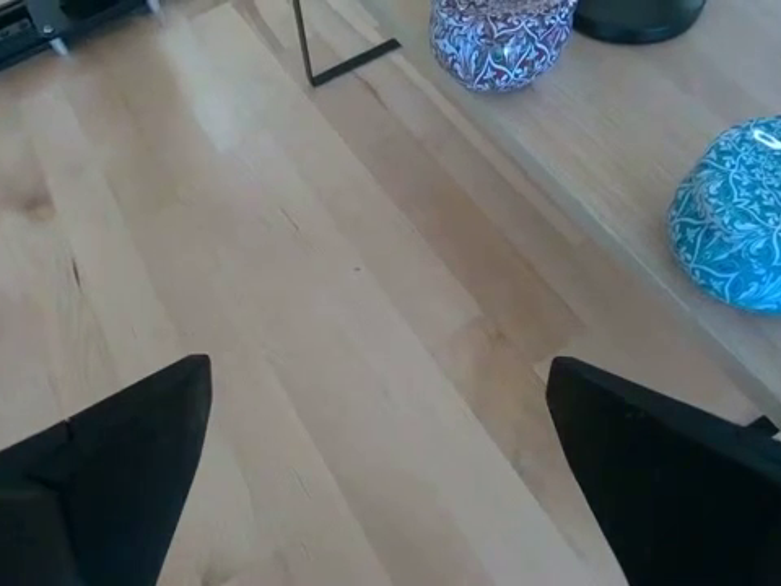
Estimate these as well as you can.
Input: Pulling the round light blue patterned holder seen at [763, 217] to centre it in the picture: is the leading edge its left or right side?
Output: left
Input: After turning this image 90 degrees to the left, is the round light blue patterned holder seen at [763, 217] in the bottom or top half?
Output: top
